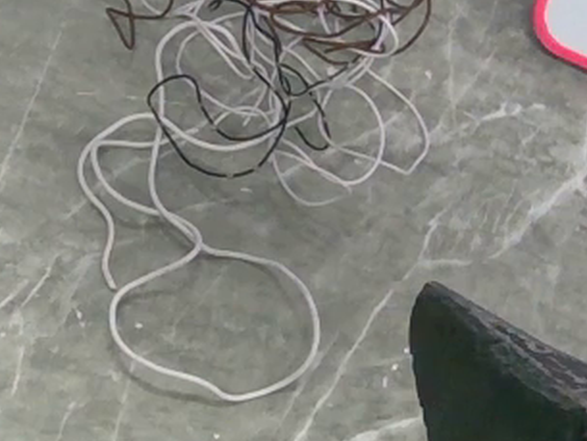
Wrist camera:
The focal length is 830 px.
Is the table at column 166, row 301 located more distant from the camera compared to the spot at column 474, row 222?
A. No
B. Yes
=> A. No
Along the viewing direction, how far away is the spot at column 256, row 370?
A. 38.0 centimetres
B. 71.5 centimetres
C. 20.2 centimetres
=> A. 38.0 centimetres
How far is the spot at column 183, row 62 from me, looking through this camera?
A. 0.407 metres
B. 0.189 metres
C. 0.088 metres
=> A. 0.407 metres
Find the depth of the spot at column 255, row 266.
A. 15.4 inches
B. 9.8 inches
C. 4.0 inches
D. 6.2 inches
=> A. 15.4 inches
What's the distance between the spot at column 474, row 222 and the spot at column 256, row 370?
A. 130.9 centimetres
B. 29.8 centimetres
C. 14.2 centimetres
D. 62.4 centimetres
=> C. 14.2 centimetres
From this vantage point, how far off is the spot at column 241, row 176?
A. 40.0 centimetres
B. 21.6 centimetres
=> A. 40.0 centimetres
